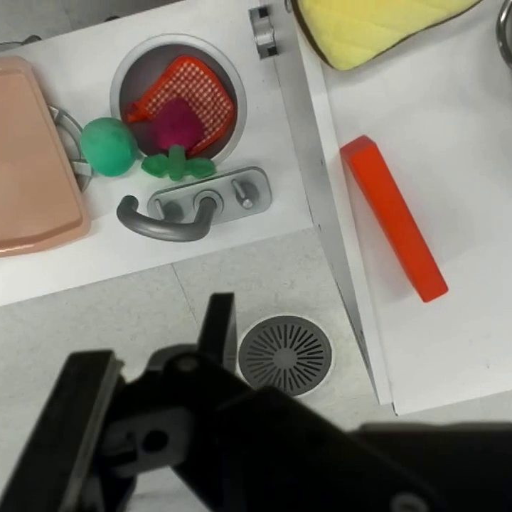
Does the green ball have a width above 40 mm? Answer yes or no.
Yes

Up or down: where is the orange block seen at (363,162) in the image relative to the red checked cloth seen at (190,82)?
down

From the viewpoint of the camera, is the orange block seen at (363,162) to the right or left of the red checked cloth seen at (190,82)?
right

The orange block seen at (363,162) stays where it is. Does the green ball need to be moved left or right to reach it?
right

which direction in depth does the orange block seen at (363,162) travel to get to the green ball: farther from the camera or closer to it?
farther

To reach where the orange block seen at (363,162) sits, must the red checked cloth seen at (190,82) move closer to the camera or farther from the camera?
closer

